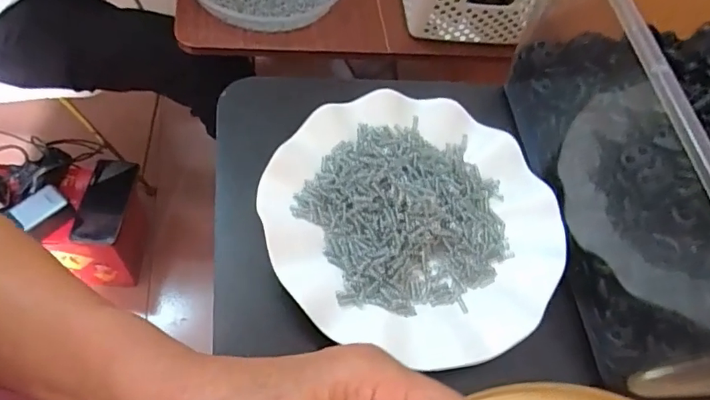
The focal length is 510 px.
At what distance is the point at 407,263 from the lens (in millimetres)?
310

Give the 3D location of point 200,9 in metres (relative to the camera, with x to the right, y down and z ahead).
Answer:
(-0.205, -0.252, 0.670)

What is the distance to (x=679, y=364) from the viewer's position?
0.29 meters

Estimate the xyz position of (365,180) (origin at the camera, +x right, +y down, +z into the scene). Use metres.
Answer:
(0.006, -0.012, 0.316)

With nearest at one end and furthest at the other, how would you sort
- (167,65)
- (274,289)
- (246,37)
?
(274,289)
(246,37)
(167,65)

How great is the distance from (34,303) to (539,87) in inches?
13.08

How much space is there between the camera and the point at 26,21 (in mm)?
753

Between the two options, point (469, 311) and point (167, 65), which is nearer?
point (469, 311)

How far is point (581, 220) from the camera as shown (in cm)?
32.6

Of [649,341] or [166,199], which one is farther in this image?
[166,199]

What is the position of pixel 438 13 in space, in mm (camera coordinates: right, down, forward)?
(113, -253, 687)

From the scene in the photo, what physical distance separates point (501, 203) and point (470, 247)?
0.144 feet

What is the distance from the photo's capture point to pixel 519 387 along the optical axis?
0.28m

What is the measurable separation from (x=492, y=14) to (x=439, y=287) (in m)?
0.51

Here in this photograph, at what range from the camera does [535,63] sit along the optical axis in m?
0.38

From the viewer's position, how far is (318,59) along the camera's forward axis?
73.0cm

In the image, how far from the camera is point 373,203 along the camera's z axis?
0.31 m

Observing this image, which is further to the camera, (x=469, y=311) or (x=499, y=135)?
(x=499, y=135)

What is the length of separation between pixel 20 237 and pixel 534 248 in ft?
1.00

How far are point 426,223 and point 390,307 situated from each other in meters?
0.06

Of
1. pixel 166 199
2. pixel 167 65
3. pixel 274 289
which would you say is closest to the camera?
pixel 274 289

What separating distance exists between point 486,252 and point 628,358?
0.327ft

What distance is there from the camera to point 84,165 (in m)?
0.93
